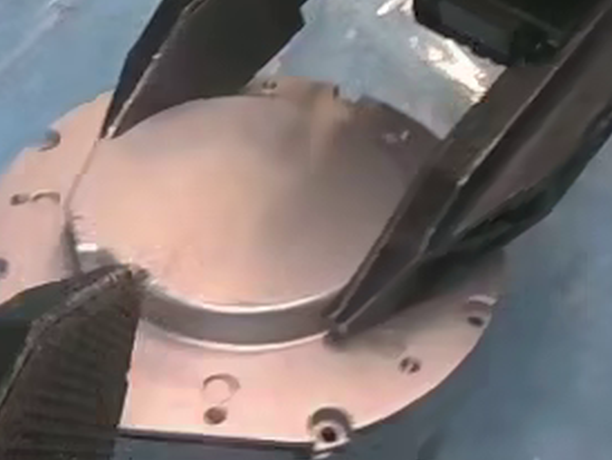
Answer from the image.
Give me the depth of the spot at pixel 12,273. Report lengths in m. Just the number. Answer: 0.15
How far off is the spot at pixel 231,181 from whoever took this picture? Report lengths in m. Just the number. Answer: 0.16
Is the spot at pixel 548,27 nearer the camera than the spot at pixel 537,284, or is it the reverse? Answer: spot at pixel 548,27
